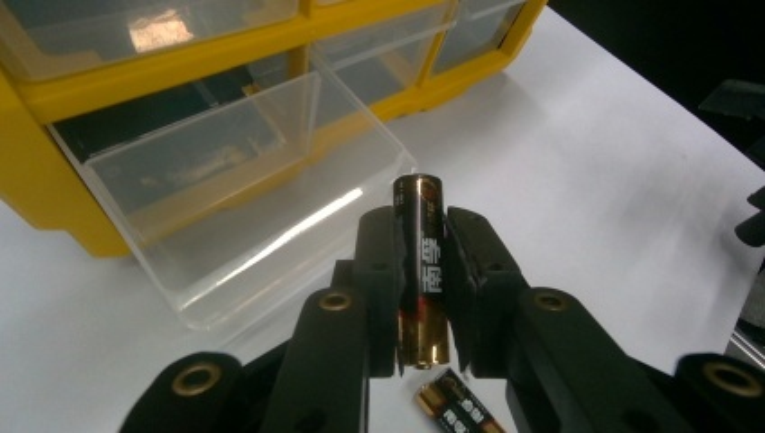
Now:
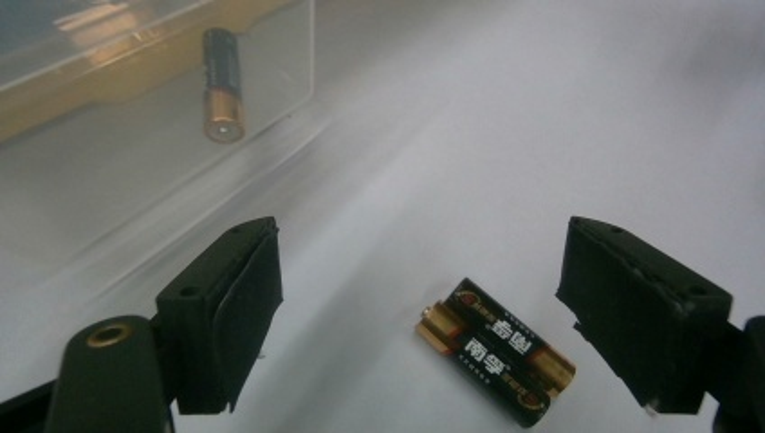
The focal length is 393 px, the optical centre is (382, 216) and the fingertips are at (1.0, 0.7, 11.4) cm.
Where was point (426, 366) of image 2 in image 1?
[417, 423]
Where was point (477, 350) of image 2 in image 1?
[450, 417]
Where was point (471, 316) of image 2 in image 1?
[450, 394]
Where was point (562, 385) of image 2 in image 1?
out of view
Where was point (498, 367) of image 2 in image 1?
[462, 429]
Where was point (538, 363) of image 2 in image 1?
[486, 430]
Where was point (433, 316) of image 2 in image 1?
[427, 391]
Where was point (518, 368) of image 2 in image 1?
[473, 431]
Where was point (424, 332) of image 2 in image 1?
[420, 401]
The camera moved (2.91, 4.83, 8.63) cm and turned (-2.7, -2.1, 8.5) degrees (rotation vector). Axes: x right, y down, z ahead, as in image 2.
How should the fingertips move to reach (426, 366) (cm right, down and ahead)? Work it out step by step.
Same point in image 1: (417, 423)
Lens distortion: small
Corrected for the turn = (417, 423) rotated by (2.7, 2.1, -8.5) degrees = (459, 393)
Disparity in x = 459 - 426 = 33 px
Pixels from centre = 459 - 382 = 77 px
Depth = (focal length × move right - pixels from centre × move ahead) / disparity = (393 × 2.91 - 77 × 8.63) / 33 = (1143.63 - 664.51) / 33 = 479.12 / 33 = 14.5 cm
Right of the camera = (x - centre x) × depth / focal length = (426 - 382) × 14.5 / 393 = 1.6 cm
Down from the camera = (y - centre y) × depth / focal length = (366 - 216) × 14.5 / 393 = 5.5 cm
Offset = (right, down, depth) - fingertips = (1.6, 5.5, 14.5) - (1.0, 0.7, 11.4) = (0.6, 4.8, 3.1) cm
Would closing now pinch that exact spot? no
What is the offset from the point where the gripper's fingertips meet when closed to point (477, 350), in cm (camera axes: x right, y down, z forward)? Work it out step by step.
Same point in image 1: (450, 417)
Lens distortion: small
Corrected for the turn = (450, 417) rotated by (2.7, 2.1, -8.5) degrees = (491, 383)
Disparity in y = 383 - 350 = 33 px
Pixels from centre = 383 - 216 = 167 px
Depth = (focal length × move down - pixels from centre × move ahead) / disparity = (393 × 4.83 - 167 × 8.63) / 33 = (1898.19 - 1441.21) / 33 = 456.98 / 33 = 13.8 cm
Right of the camera = (x - centre x) × depth / focal length = (477 - 382) × 13.8 / 393 = 3.3 cm
Down from the camera = (y - centre y) × depth / focal length = (350 - 216) × 13.8 / 393 = 4.7 cm
Offset = (right, down, depth) - fingertips = (3.3, 4.7, 13.8) - (1.0, 0.7, 11.4) = (2.3, 4.0, 2.4) cm
Would closing now pinch that exact spot? no
